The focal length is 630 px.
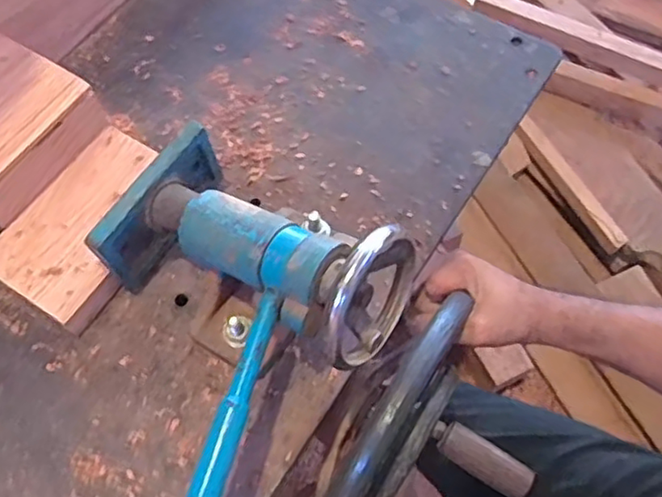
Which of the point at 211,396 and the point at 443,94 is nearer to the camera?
the point at 211,396

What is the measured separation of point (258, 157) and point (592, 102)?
96.8 cm

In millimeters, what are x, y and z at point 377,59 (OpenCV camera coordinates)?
(45, -180, 598)

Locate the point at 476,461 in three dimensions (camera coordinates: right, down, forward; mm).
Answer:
(112, 164, 483)

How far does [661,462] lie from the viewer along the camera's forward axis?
580 mm

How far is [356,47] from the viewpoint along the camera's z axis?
602 mm

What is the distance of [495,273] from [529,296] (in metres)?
0.033

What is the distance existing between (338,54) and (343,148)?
0.104 meters

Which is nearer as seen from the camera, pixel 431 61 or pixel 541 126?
pixel 431 61

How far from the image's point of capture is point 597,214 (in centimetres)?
115.8

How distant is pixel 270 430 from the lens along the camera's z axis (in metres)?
0.453

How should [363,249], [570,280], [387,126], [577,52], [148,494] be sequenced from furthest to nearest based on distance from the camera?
[577,52]
[570,280]
[387,126]
[148,494]
[363,249]

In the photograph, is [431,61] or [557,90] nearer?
[431,61]

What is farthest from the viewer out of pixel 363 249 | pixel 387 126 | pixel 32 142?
pixel 387 126

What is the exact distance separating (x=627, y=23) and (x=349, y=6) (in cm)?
101.5

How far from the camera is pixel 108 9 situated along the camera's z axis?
0.633 m

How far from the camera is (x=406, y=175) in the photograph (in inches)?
21.41

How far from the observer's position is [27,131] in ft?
1.598

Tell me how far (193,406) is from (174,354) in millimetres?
43

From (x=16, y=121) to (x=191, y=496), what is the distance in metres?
0.321

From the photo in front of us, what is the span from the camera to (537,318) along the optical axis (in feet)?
1.703

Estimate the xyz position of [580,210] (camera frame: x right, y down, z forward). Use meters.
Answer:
(0.460, -0.070, 1.161)

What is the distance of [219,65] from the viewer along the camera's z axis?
0.603 meters
